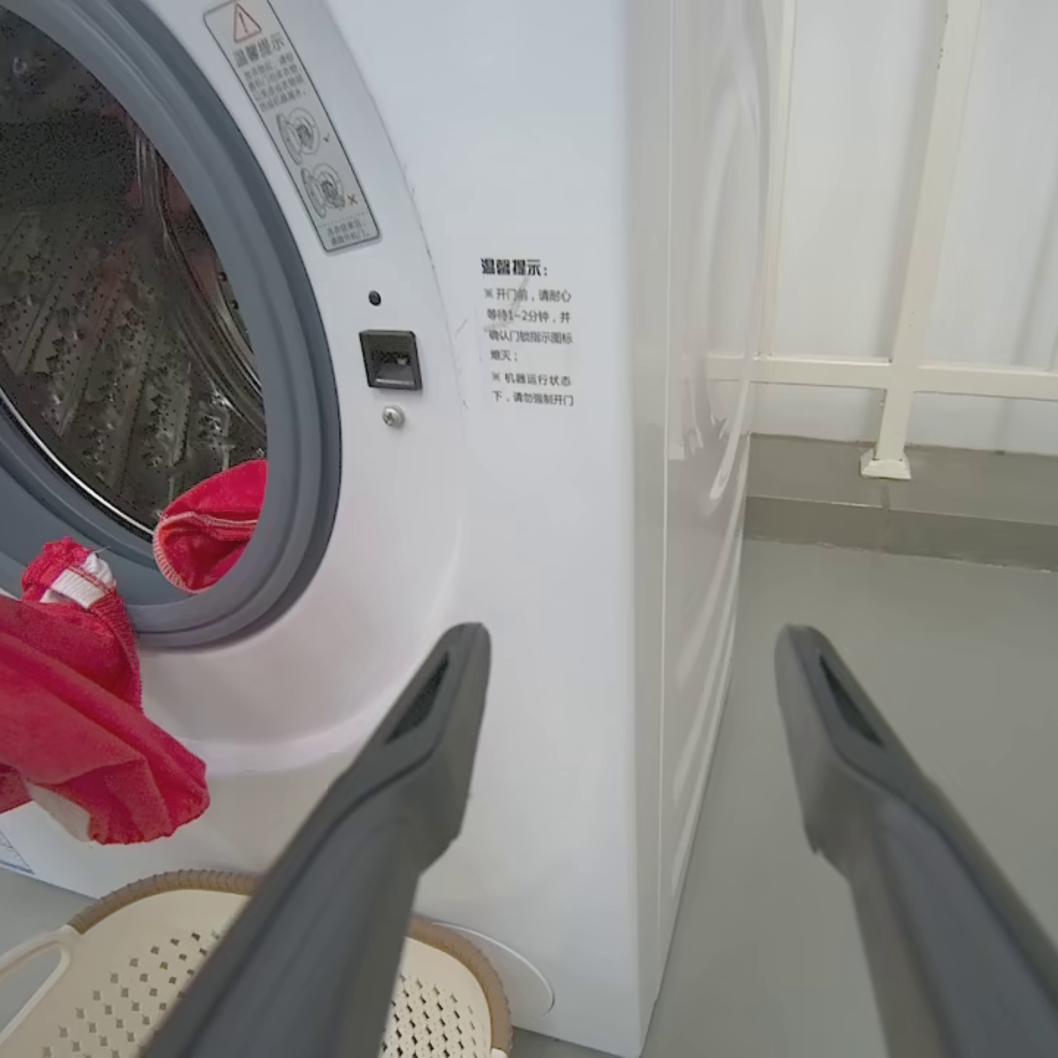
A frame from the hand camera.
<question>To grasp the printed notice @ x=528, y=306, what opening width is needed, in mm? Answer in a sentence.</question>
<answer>In reality, the printed notice @ x=528, y=306 is 31 mm wide.</answer>
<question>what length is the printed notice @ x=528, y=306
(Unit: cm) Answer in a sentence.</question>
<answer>Judging from the image, the printed notice @ x=528, y=306 is about 4.7 cm long.</answer>
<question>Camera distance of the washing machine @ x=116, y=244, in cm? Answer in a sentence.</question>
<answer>From the viewpoint of this photo, the washing machine @ x=116, y=244 is 61.6 cm away.</answer>
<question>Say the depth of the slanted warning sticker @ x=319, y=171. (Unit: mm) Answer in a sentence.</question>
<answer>The slanted warning sticker @ x=319, y=171 appears at a camera distance of 238 mm.</answer>
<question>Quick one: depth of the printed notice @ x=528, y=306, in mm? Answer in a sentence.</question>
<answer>The printed notice @ x=528, y=306 sits 224 mm from the camera.</answer>
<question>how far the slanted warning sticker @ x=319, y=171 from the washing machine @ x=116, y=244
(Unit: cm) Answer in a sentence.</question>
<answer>The direct distance between the slanted warning sticker @ x=319, y=171 and the washing machine @ x=116, y=244 works out to 52.8 cm.</answer>
